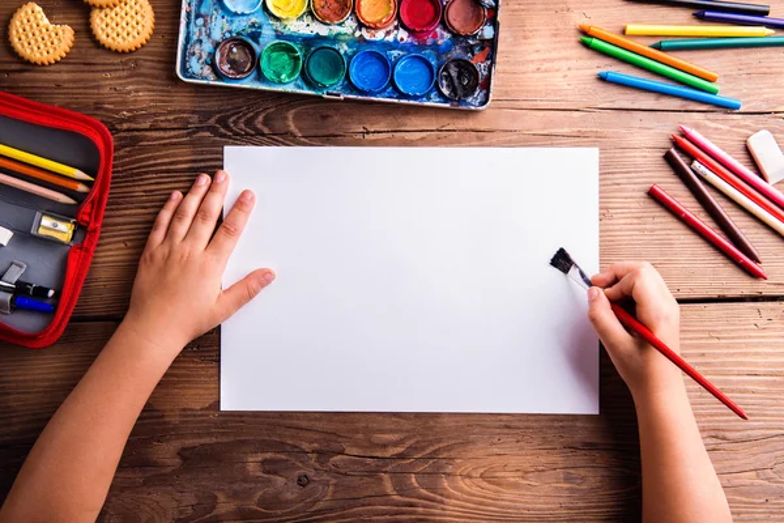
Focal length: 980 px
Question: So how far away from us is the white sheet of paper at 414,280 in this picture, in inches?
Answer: Looks like 30.5 inches.

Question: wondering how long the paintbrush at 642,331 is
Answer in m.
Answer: Roughly 0.197 meters at its longest.

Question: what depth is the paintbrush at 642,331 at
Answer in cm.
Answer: Maybe 72.3 centimeters.

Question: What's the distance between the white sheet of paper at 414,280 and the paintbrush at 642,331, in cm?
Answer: Looks like 17.8 centimeters.

